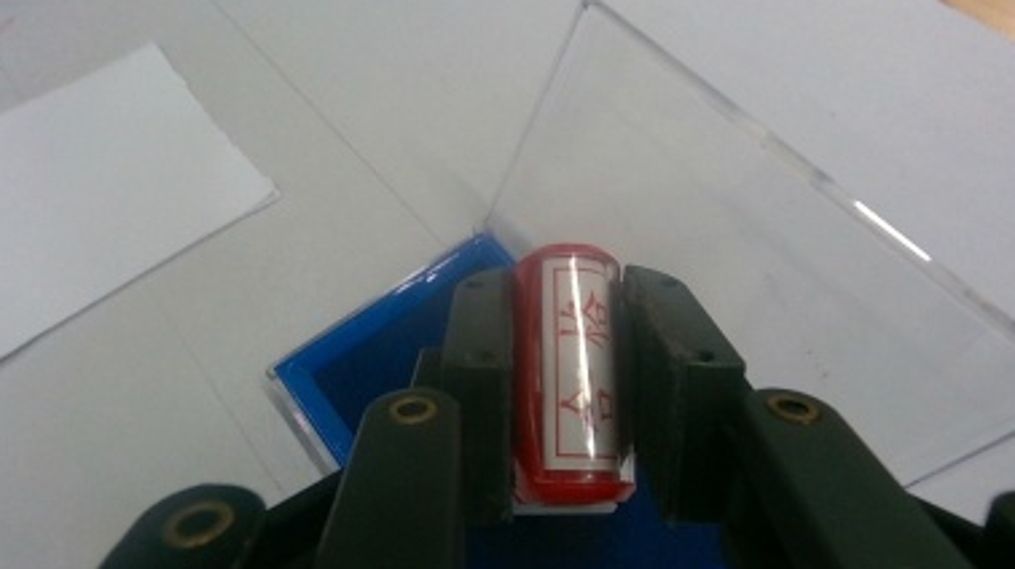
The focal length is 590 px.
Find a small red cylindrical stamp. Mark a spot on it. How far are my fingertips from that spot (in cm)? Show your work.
Where the fingertips would meet: at (560, 317), depth ≈ 11.2 cm
Small red cylindrical stamp: at (573, 457), depth ≈ 8.5 cm
Ahead = object depth - fingertip depth = 8.5 - 11.2 = -2.7 cm
Right of the fingertips ≈ 0.0 cm
Down from the fingertips ≈ 1.9 cm
Straight-line distance = √(ahead² + right² + down²) = √((-2.7)² + 0.0² + 1.9²) = 3.3 cm
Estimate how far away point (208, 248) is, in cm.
21.2
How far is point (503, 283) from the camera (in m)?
0.11
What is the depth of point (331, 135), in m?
0.24
